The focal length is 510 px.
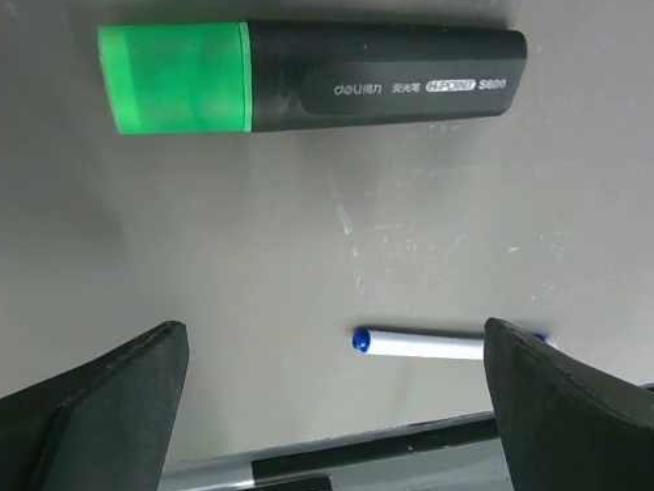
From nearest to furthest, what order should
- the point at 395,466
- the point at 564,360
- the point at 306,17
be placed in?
the point at 564,360 → the point at 306,17 → the point at 395,466

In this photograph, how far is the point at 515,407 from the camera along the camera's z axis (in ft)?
0.390

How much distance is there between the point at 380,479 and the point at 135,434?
0.276 meters

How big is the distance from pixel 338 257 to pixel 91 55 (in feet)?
0.337

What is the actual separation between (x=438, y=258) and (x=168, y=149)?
11.0 cm

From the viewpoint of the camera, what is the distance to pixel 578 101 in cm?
16.2

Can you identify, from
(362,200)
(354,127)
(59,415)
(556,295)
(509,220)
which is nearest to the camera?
(59,415)

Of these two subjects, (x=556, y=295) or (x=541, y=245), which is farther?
(x=556, y=295)

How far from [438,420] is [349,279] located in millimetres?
177

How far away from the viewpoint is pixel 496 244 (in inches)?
7.97

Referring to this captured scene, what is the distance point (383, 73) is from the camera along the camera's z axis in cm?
12.6

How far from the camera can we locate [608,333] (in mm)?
274

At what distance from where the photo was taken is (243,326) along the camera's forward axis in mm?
207

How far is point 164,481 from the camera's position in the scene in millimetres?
292

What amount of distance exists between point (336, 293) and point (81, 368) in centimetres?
11.4

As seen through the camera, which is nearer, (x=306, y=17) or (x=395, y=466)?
(x=306, y=17)

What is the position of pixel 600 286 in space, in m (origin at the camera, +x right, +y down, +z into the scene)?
(0.129, 0.019, 0.239)

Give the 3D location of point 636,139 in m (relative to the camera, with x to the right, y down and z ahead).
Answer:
(0.108, -0.037, 0.178)

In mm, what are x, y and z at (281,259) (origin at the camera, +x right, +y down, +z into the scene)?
(-16, 5, 185)

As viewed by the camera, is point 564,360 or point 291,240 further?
point 291,240

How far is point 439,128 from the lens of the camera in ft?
0.519

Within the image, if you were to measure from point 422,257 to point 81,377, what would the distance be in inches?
5.24

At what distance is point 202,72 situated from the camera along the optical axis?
115mm
